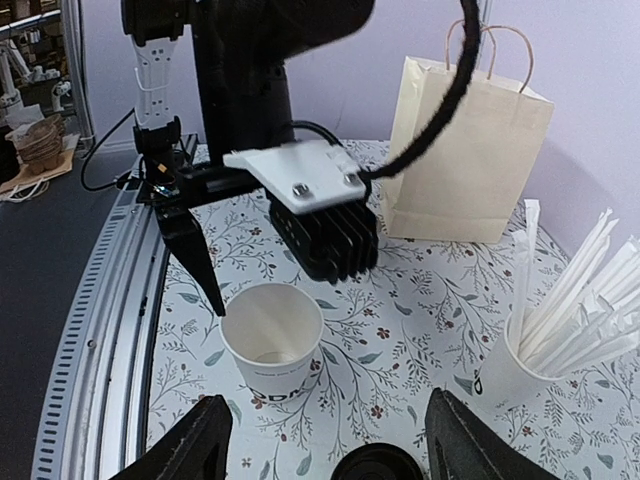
Measured from the fingertips in the gripper frame, the black round lid at pixel (376, 460) lies 5.0 cm to the right, 21.4 cm down and 9.2 cm forward.
Aligning the TCP with the cup at pixel (272, 325) requires a shift to the left.
Depth-wise, along the approach, the floral table cover at pixel (412, 327) lies in front of the fingers by 26.2 cm.
The gripper's remaining advance to be level with the cup at pixel (272, 325) is 20.5 cm.
From the hand's current position, the floral table cover at pixel (412, 327) is to the right.
